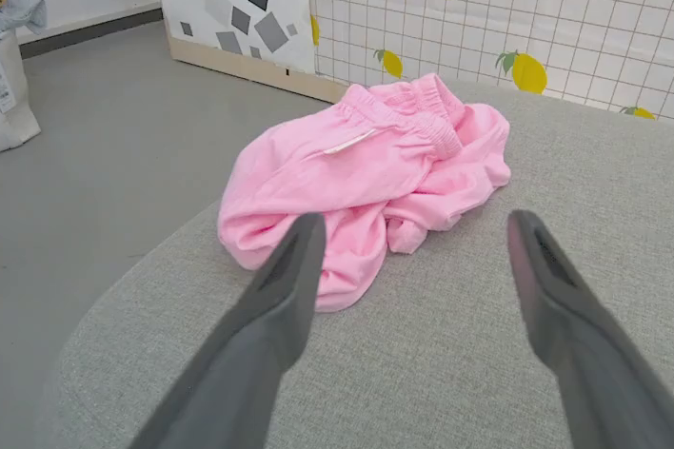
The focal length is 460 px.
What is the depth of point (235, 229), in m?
0.261
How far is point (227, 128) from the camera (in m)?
1.178
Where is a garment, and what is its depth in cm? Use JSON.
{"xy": [401, 149], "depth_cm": 29.1}
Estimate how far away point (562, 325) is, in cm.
7.8
